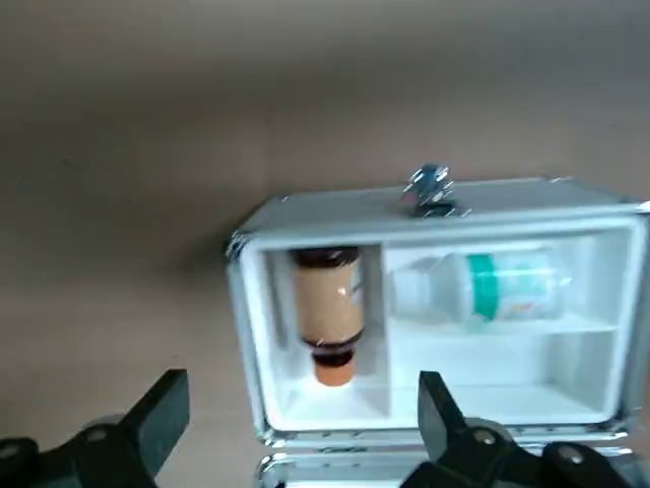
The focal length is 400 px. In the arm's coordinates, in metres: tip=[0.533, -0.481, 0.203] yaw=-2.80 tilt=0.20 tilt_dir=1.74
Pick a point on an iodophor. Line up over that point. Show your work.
Iodophor: pixel (331, 299)
Where the gripper would land: (320, 289)
Offset right in the image: about 0.006 m
Offset up in the image: about -0.006 m
Image right, in the arm's axes = (cos(yaw), sin(yaw)) = (cos(-2.80), sin(-2.80)) = (-0.942, -0.335)
Image up, in the arm's axes = (-sin(yaw), cos(yaw)) = (0.335, -0.942)
Move = offset right * image right + offset up * image up = 0.006 * (-0.942, -0.335) + (-0.006) * (0.335, -0.942) = (-0.008, 0.004) m
New position = tip + move = (0.533, -0.481) + (-0.008, 0.004) = (0.525, -0.477) m
Length of the move = sqrt((-0.008)^2 + 0.004^2) = 0.009 m
Lined up to begin with (within 0.02 m)? 0.009 < 0.02, so yes
